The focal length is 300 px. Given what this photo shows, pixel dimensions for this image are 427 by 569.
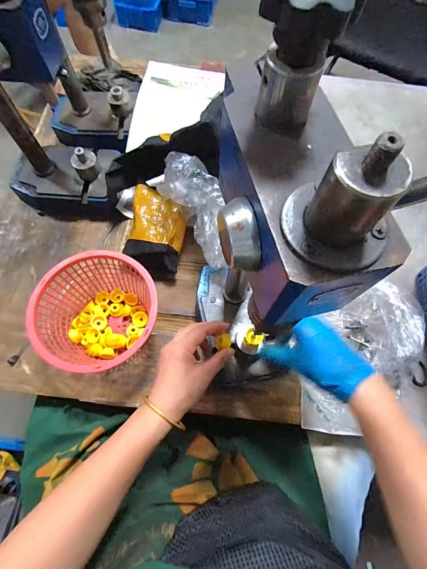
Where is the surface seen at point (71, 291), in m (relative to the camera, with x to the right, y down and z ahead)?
(-0.225, 0.011, 0.475)

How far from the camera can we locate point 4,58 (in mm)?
342

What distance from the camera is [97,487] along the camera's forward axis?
29.2cm

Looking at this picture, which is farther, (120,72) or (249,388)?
(120,72)

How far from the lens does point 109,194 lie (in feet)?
1.749

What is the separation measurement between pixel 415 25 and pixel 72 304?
1439 mm

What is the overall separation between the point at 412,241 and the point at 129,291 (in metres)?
0.532

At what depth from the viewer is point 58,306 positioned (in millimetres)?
457

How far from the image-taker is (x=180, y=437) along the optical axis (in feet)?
1.533

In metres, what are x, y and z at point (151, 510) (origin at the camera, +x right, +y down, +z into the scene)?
(-0.073, 0.266, 0.350)

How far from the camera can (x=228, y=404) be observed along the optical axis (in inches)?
18.02

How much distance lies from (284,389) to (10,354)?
0.442 metres

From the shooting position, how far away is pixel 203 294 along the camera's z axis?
484mm

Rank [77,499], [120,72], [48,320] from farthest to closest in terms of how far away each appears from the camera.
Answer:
[120,72] → [48,320] → [77,499]

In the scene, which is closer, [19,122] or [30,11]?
[30,11]

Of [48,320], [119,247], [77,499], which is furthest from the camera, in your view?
[119,247]

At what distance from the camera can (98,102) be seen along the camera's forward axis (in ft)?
2.100

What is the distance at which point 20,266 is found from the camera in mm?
540

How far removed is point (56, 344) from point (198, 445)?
0.852ft

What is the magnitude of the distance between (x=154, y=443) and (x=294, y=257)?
0.911 feet

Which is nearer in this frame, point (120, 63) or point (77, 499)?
point (77, 499)

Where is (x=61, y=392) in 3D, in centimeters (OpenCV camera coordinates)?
(-23.6, 16.7, 46.3)

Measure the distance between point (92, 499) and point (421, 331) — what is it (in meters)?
0.440
